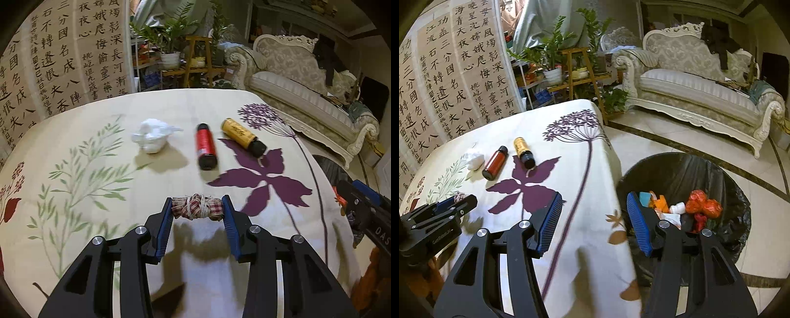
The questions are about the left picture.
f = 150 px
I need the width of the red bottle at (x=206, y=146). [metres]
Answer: About 0.022m.
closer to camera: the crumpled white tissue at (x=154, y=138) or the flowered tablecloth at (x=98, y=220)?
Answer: The flowered tablecloth.
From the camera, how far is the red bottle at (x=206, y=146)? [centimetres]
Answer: About 16.8cm.
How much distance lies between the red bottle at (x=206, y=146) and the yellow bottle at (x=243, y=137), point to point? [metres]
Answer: About 0.058m.
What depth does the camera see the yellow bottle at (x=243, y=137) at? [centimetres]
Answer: About 19.0cm.
